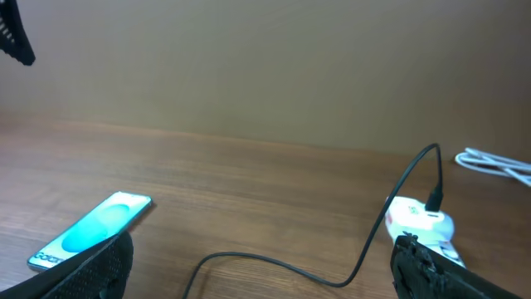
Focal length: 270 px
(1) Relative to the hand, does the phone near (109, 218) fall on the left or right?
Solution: Left.
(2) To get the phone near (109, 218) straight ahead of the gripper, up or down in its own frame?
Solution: Down.
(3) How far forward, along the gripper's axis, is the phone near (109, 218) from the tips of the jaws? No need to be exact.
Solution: ~9 inches.
